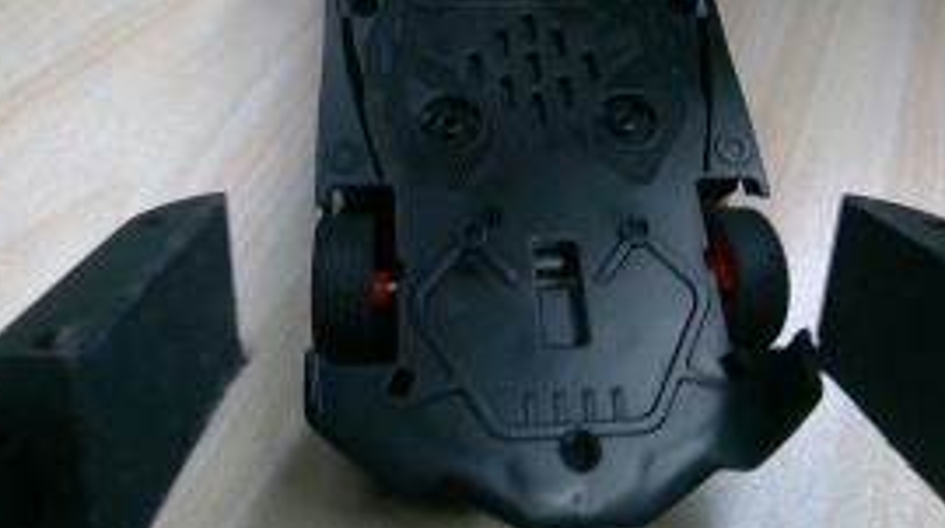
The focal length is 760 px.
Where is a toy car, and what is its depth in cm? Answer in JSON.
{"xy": [547, 368], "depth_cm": 8.8}
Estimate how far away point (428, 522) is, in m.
0.111
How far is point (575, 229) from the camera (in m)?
0.096
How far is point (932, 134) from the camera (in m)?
0.165
